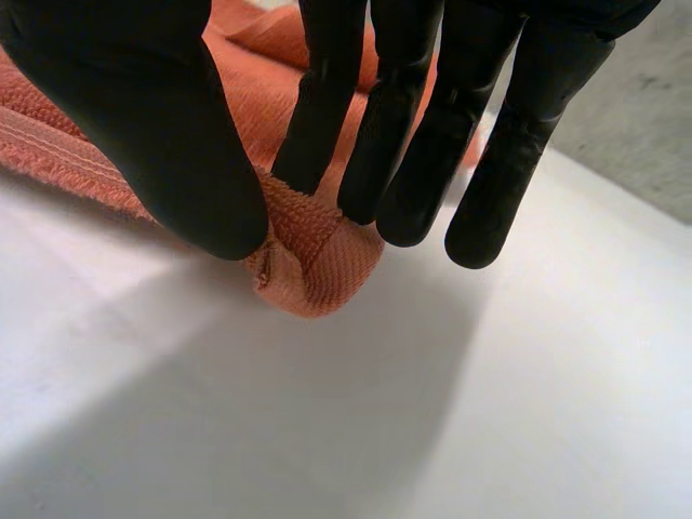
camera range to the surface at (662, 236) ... 0.42m
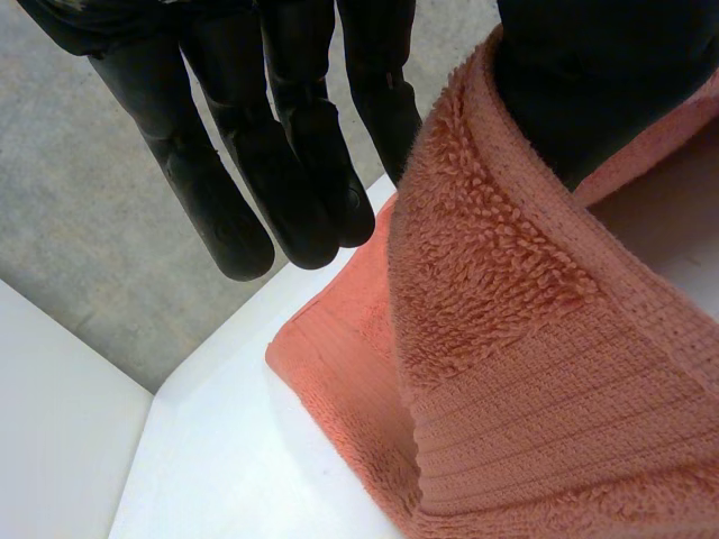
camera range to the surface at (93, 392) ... 0.53m
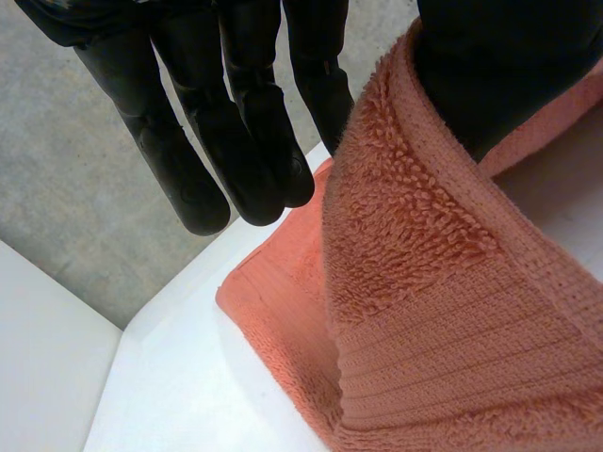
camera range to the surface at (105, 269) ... 0.62m
